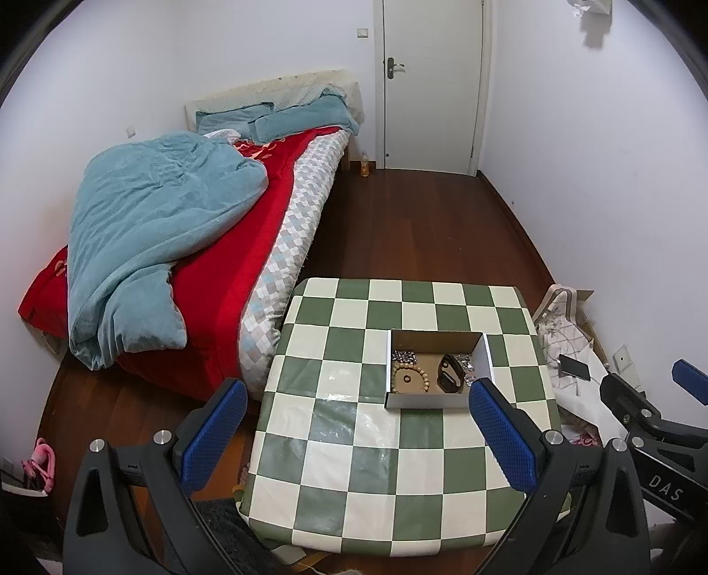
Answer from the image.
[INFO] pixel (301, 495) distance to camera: 0.334 meters.
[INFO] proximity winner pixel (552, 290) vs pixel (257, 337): Pixel (257, 337).
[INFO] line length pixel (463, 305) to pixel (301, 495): 0.504 meters.
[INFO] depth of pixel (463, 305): 0.582 meters.
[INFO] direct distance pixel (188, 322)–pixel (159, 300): 0.082 meters.
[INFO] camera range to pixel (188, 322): 0.506 meters.
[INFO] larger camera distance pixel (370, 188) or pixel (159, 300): Pixel (370, 188).
